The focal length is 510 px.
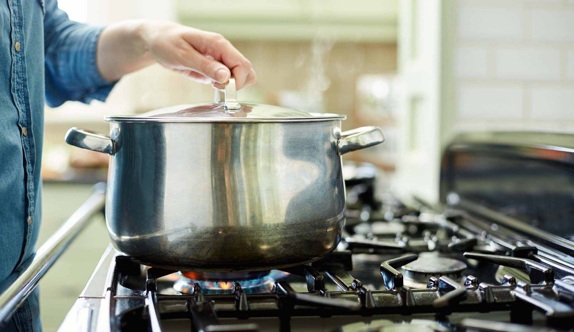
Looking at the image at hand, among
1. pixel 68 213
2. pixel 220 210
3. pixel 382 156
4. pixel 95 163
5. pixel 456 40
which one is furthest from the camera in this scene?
pixel 382 156

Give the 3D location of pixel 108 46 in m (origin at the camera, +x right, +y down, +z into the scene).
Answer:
(-0.25, -0.16, 0.70)

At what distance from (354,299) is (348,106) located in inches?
201

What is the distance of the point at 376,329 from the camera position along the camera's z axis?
40 centimetres

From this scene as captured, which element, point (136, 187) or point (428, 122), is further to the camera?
point (428, 122)

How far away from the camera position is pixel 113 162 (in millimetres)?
509

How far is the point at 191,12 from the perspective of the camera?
3771 millimetres

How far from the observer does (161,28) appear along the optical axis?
0.63 metres

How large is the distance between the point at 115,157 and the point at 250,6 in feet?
11.5

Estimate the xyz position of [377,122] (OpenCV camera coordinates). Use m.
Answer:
(0.96, -0.46, 5.39)

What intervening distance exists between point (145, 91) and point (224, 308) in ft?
10.0

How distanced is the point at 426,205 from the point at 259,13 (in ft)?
10.6

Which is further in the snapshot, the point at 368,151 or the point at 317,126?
the point at 368,151

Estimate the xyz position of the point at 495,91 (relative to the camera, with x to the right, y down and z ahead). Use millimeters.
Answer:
(491, -176, 1194)

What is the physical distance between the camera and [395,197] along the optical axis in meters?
1.06

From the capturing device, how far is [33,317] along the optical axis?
0.48 m

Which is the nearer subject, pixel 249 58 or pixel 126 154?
pixel 126 154

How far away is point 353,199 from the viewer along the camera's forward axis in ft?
3.48

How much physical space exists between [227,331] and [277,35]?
181 inches

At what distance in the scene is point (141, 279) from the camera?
0.55 meters

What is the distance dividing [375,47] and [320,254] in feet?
16.4

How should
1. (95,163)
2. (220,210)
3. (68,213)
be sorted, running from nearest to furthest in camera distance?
(220,210) < (68,213) < (95,163)

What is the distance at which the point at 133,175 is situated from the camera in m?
0.48
